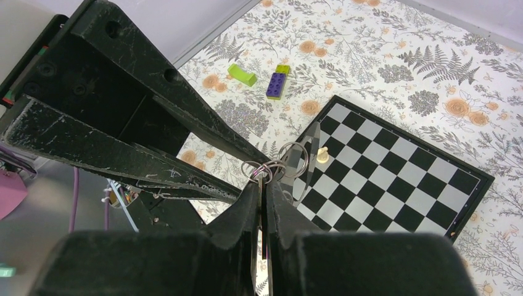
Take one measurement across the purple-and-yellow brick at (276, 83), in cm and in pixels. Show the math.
Real size ≈ 6.9 cm
Edges: (272, 99), (279, 72)
Size in pixels = √((279 − 272)² + (99 − 72)²) = 28 px
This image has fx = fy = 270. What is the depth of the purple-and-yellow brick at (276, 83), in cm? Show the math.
Distance = focal length × real size ÷ size in pixels = 270 × 6.9 ÷ 28 = 66.5 cm
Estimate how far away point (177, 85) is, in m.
0.139
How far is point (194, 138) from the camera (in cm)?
63.8
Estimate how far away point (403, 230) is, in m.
0.435
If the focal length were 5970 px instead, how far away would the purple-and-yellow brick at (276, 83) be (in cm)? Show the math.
Distance = focal length × real size ÷ size in pixels = 5970 × 6.9 ÷ 28 = 1471.2 cm
